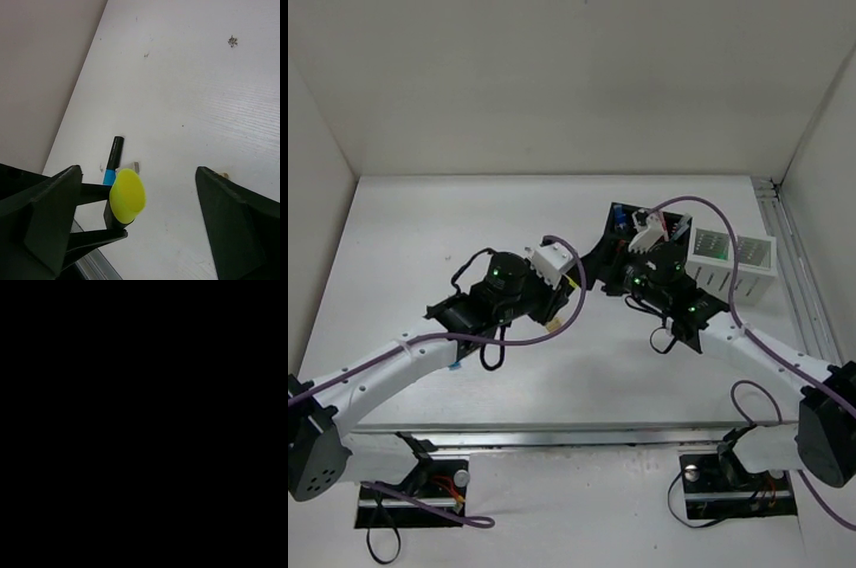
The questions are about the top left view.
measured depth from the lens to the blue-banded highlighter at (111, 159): 47cm
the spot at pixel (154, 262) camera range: 36cm
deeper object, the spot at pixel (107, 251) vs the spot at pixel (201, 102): the spot at pixel (107, 251)
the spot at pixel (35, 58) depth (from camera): 64cm
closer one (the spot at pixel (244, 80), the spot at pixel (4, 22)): the spot at pixel (244, 80)
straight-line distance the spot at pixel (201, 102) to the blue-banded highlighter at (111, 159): 21cm
